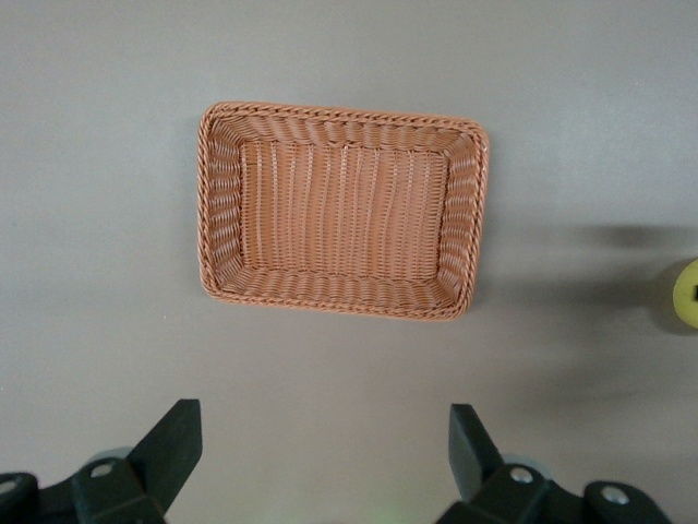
**Question:** Point column 375, row 118 — depth?
**Answer:** roughly 49.1 centimeters

**Question:** Estimate the camera's range to point column 0, row 342.
**Answer:** roughly 63.2 centimeters

**Question:** what is distance of point column 238, row 142 to the camera
**Answer:** roughly 55.0 centimeters

**Question:** Camera-to-point column 437, row 488 range?
**Answer:** roughly 65.2 centimeters

**Question:** Find the distance between point column 19, row 298 and the camera.
**Answer:** roughly 61.7 centimeters

**Question:** what depth is point column 265, row 412 at
**Answer:** roughly 63.8 centimeters

